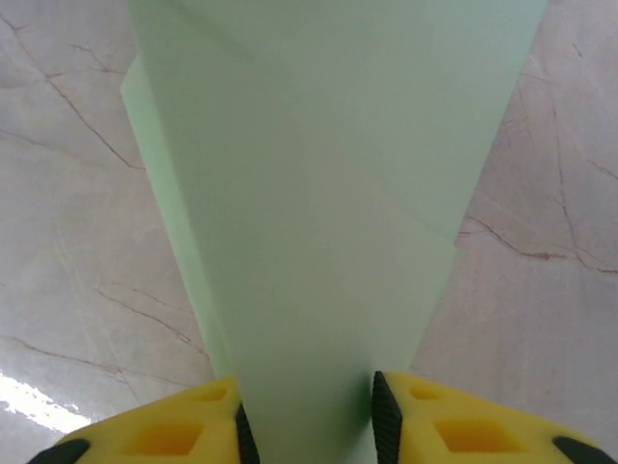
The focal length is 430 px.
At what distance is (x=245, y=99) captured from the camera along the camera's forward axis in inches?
4.36

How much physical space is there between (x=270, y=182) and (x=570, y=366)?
9.4cm

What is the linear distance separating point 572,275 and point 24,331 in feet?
0.47

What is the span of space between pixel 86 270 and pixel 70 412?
3.4 cm

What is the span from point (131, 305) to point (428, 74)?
9.8 cm

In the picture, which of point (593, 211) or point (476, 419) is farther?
point (593, 211)

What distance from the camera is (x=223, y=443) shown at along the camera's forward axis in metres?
0.06

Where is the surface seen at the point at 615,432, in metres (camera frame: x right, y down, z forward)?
(0.083, 0.054, 0.114)

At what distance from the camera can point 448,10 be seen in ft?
0.39

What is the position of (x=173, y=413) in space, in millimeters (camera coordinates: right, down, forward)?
(-23, 30, 71)

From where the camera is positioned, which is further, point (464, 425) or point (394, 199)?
point (394, 199)

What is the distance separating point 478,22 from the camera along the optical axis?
0.388 ft

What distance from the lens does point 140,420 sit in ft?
0.23

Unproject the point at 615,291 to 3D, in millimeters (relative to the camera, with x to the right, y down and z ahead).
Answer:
(85, 16, 117)

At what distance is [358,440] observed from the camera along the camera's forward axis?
0.11 m

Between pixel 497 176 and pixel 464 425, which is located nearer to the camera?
pixel 464 425

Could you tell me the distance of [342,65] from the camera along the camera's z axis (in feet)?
0.37

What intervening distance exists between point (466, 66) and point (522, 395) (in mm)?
90

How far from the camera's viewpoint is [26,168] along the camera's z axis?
0.10 metres

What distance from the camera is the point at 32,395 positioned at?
0.10m

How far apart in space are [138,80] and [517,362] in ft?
0.41
